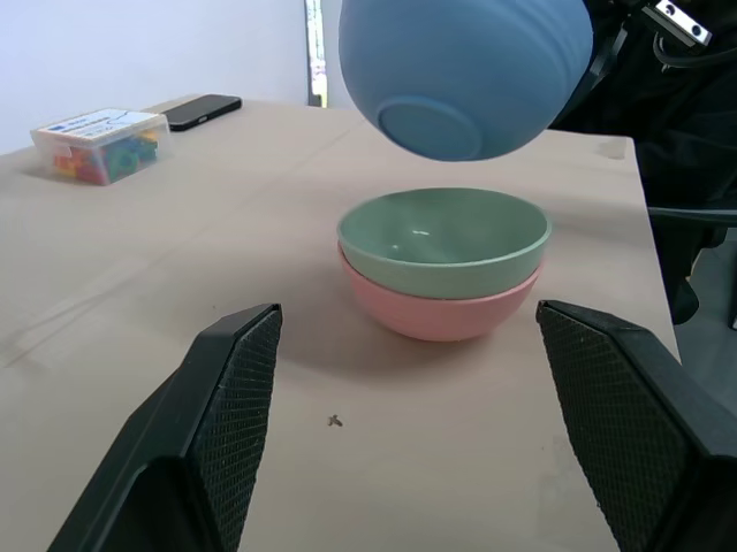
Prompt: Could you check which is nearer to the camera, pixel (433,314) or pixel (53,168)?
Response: pixel (433,314)

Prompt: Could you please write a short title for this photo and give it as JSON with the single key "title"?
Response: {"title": "Stacking Colourful Bowls on a Table"}

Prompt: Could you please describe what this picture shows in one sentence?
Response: A blue bowl is held tilted above a green bowl nested in a pink one on a pale table, with black gripper jaws in the foreground and a clear plastic box and a dark phone-like object in the background.

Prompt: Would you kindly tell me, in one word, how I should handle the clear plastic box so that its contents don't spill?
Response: Upright

